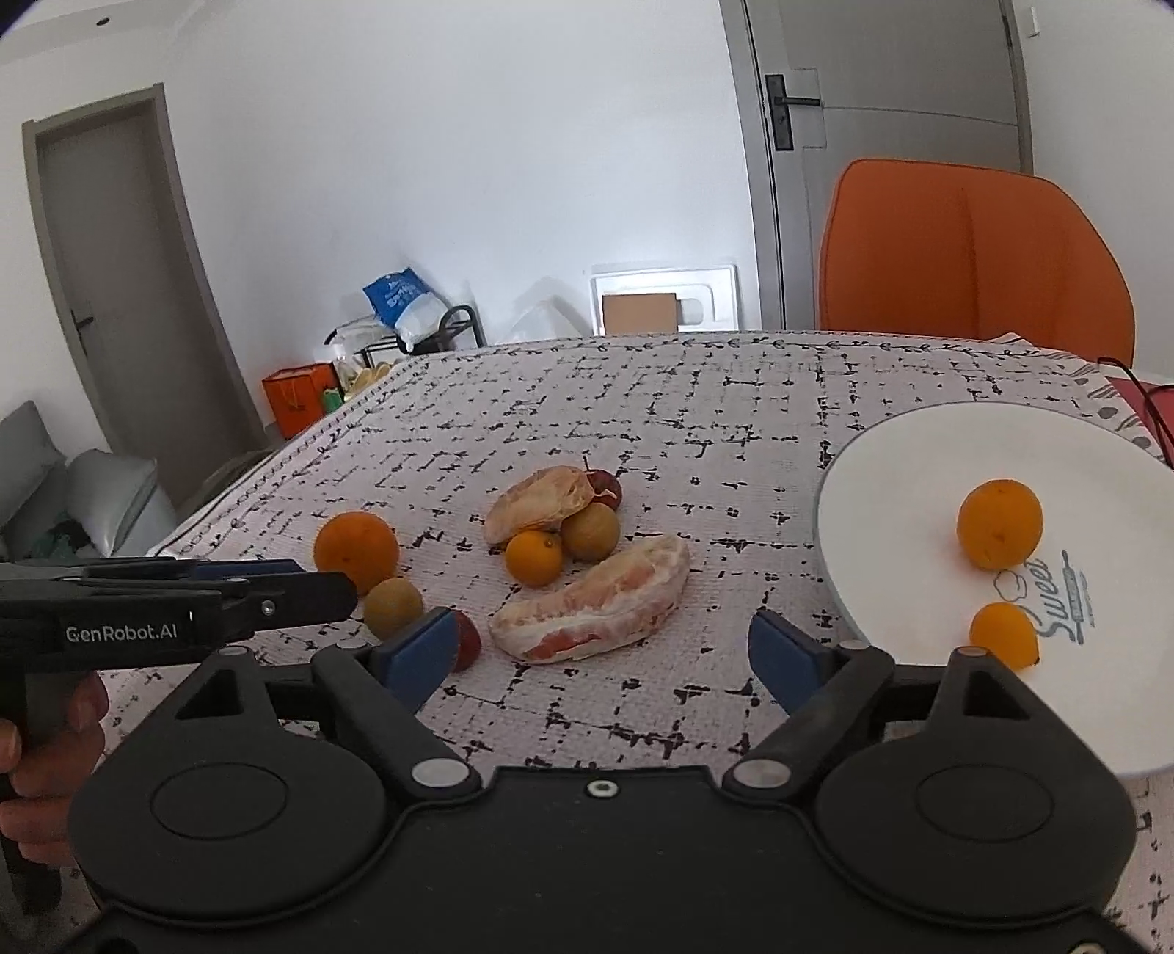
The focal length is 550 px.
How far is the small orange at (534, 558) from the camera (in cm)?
24.7
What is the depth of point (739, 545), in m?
0.237
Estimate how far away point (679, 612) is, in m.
0.212
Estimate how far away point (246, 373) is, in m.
2.286
